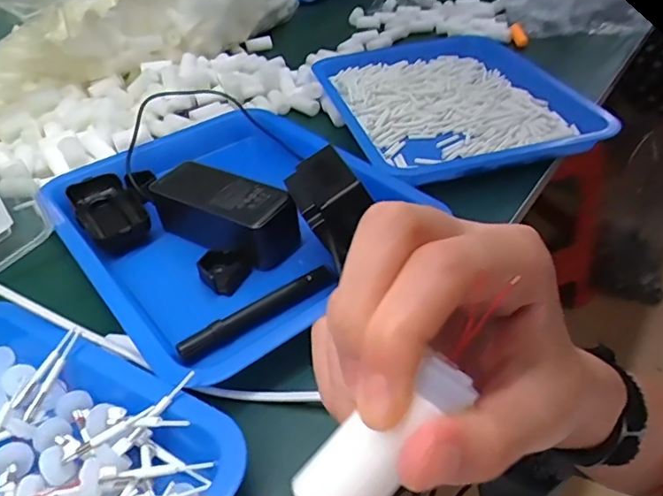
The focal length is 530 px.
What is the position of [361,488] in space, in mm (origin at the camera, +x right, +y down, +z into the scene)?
(7, 55, 123)

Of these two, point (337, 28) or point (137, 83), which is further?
point (337, 28)

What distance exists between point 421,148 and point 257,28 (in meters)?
0.45

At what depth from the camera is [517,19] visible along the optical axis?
0.80 metres

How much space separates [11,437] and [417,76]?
22.81 inches

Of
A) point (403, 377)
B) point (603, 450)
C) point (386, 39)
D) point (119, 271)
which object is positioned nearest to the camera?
point (403, 377)

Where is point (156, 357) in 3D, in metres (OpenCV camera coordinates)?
(-0.113, 0.071, 0.343)

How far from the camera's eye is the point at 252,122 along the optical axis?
602 millimetres

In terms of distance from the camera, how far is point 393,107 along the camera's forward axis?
624mm

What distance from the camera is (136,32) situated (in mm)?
700

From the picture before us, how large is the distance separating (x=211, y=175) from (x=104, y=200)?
0.13m

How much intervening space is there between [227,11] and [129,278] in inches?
19.35

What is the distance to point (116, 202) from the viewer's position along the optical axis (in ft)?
1.71

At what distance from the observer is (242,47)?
0.83m

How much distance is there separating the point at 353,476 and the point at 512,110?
1.839 feet

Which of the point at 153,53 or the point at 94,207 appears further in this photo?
the point at 153,53

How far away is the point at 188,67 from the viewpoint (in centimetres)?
71.0

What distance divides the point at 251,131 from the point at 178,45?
8.76 inches

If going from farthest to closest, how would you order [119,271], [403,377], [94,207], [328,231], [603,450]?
1. [94,207]
2. [119,271]
3. [328,231]
4. [603,450]
5. [403,377]

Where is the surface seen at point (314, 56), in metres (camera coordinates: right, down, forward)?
(-0.024, -0.277, 0.765)

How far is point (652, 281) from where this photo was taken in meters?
1.48

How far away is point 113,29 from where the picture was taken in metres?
0.69

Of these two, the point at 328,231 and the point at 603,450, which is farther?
the point at 328,231
